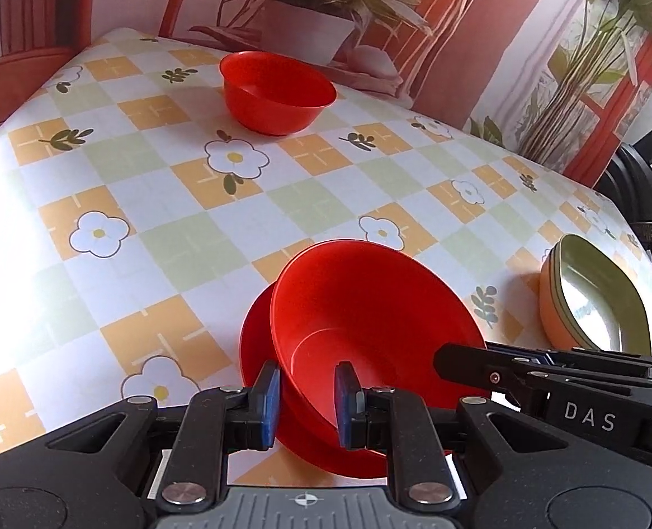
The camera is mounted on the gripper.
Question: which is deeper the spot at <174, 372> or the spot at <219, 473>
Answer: The spot at <174, 372> is the more distant one.

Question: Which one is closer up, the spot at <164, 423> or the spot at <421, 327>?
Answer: It's the spot at <164, 423>.

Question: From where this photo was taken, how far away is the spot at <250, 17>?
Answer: Roughly 0.54 meters.

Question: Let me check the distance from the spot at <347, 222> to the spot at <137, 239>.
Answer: That's roughly 0.17 meters.

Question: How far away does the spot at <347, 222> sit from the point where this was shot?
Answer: Somewhere near 0.35 meters.

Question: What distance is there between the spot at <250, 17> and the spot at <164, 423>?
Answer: The distance is about 0.61 meters.

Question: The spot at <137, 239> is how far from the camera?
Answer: That's 0.26 meters.

